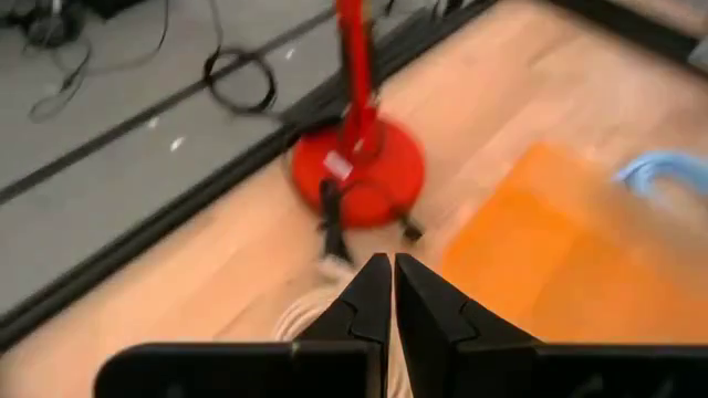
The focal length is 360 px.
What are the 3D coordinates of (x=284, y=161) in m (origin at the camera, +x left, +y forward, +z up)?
(0.083, 0.411, 0.047)

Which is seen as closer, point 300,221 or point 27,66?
point 300,221

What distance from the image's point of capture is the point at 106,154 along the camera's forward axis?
138.0 centimetres

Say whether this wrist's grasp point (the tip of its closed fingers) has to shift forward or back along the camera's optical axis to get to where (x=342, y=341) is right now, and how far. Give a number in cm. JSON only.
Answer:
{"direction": "back", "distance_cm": 5.1}

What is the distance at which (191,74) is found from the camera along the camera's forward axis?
1604 millimetres

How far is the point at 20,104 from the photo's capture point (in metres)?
1.487

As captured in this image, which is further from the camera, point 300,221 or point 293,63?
point 293,63

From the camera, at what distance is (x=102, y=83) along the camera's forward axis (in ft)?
5.119

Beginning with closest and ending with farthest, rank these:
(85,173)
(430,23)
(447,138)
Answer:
(447,138) → (430,23) → (85,173)

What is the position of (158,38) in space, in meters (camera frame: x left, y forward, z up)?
(0.962, 1.722, 0.799)

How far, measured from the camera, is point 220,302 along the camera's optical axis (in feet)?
1.077

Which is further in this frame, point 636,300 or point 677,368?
point 636,300

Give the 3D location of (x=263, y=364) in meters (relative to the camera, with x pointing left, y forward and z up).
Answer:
(0.009, 0.036, -0.016)

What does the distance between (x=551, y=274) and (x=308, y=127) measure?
296 millimetres

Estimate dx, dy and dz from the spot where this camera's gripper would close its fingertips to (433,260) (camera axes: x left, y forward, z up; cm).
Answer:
(-6.5, 24.6, -3.8)

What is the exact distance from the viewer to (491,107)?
469 mm

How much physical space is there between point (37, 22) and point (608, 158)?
2.214m

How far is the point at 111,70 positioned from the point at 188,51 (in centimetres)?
34.6

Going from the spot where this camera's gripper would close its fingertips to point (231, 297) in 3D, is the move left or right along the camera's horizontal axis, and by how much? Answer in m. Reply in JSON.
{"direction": "left", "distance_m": 0.126}

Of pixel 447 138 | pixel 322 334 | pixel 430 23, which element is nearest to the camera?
pixel 322 334

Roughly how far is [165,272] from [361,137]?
0.229 metres

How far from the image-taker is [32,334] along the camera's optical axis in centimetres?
30.9

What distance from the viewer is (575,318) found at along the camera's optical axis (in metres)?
0.330

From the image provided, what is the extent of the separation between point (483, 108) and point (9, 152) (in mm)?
1752

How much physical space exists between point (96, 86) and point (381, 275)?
1.932 metres

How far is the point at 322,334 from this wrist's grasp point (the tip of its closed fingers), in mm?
51

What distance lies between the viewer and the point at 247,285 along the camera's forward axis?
337 millimetres
